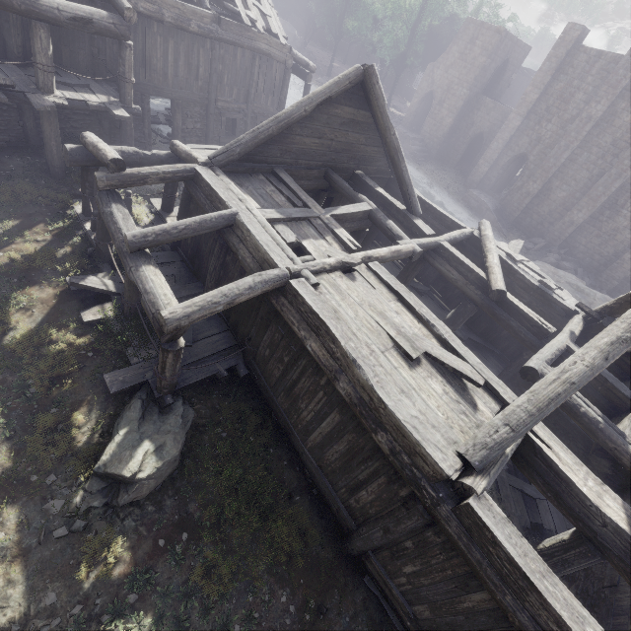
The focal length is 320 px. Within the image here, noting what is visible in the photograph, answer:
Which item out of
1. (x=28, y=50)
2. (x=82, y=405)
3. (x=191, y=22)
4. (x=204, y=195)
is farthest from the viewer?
(x=191, y=22)

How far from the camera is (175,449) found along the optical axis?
20.4 feet

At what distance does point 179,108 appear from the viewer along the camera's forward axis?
14469 mm

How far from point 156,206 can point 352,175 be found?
7.52m

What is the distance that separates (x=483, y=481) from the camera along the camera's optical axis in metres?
4.69

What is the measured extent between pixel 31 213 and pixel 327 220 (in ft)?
29.4

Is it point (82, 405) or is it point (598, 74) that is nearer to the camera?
point (82, 405)

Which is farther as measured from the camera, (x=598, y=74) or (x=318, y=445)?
(x=598, y=74)

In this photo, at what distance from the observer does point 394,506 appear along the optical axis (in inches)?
218

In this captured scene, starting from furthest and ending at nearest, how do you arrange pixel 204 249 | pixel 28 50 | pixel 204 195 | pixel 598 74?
pixel 598 74
pixel 28 50
pixel 204 249
pixel 204 195

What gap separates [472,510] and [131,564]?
18.8ft

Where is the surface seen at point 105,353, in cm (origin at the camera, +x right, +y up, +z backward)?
(-505, -91, -757)

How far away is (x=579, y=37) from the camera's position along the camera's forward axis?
2323 cm

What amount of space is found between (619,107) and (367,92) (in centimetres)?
2490

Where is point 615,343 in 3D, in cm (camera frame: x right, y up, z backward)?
(495, -46, -521)

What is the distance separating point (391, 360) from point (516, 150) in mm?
31251

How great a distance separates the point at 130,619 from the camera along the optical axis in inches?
199

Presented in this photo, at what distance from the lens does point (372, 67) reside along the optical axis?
29.9 ft

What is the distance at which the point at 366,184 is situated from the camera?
39.3 feet

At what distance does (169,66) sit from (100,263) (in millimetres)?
9929

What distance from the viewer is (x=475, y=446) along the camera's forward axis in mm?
4895

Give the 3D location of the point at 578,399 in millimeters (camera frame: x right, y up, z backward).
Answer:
(5865, -1882, -7043)

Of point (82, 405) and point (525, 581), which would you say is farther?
point (82, 405)
